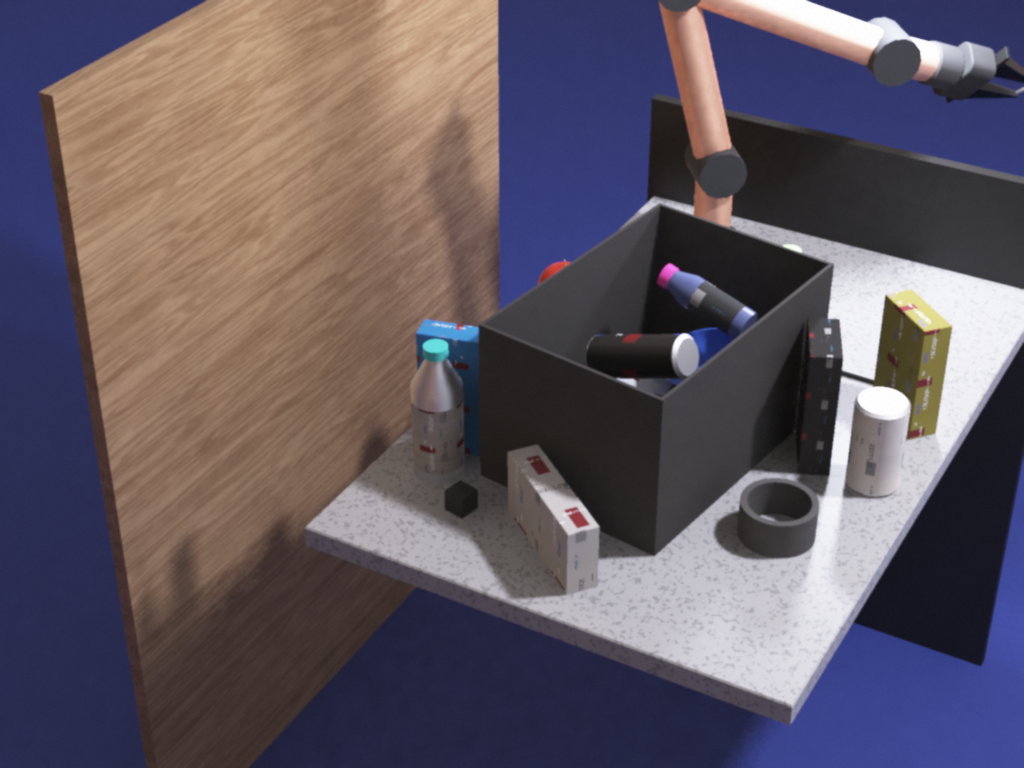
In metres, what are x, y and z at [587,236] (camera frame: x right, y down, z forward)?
(0.176, -0.343, 4.208)

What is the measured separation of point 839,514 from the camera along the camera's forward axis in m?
2.178

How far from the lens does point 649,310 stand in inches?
96.18

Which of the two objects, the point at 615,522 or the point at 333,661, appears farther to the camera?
the point at 333,661

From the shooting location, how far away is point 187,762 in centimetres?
264.0

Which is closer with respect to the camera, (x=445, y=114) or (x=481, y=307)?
(x=445, y=114)

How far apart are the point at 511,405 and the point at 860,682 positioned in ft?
3.597

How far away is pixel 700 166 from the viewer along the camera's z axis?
2577 millimetres

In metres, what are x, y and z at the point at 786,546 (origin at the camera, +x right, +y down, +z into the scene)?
(0.318, 0.188, 2.099)

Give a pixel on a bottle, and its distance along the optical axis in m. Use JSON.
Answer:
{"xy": [707, 301], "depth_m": 2.242}

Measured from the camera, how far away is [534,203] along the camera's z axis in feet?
14.248

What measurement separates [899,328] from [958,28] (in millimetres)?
3207

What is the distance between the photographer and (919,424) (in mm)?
2297

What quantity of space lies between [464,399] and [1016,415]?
0.954m

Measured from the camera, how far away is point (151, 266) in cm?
223.6

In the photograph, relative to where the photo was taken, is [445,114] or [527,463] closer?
[527,463]

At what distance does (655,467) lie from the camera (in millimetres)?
2045

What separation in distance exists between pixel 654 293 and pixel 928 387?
0.392 m
